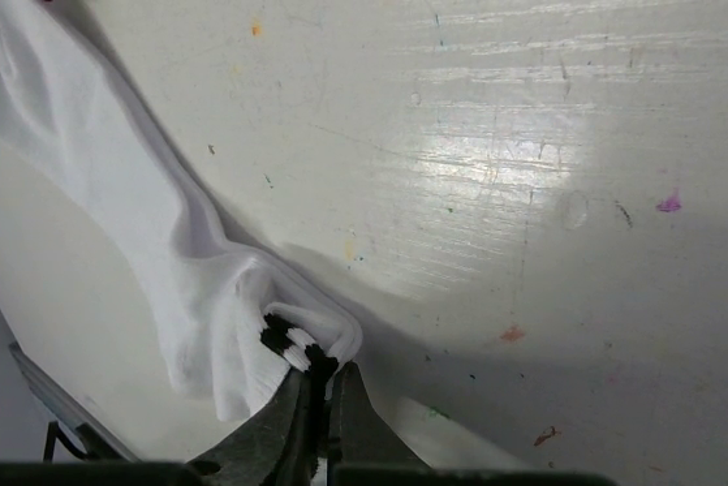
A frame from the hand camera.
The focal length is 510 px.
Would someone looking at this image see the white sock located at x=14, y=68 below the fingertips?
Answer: no
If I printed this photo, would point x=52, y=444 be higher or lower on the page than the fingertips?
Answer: lower
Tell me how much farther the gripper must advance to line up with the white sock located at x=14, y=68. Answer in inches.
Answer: 4.3 in
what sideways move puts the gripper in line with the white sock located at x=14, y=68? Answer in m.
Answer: left by 0.120 m
